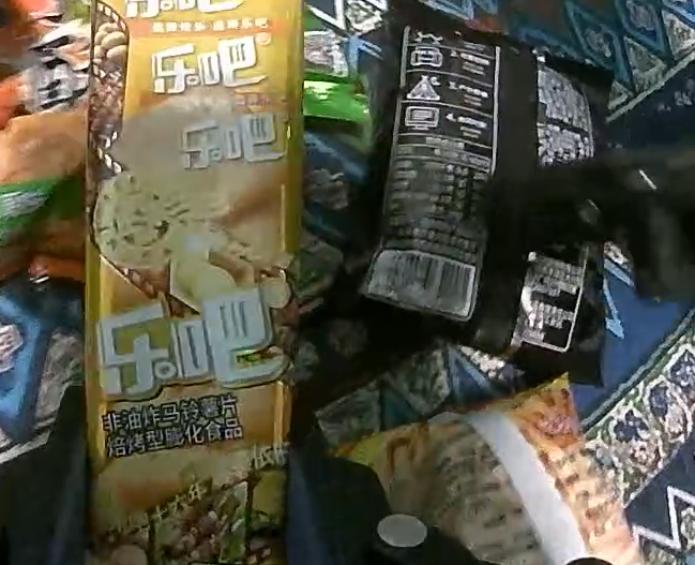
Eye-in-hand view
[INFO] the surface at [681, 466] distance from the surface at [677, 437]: 1cm
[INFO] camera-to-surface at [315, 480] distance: 10cm
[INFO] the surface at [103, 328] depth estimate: 10cm
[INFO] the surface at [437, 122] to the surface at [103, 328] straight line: 12cm
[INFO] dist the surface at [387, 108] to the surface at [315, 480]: 13cm
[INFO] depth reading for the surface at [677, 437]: 20cm
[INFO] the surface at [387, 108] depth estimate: 19cm
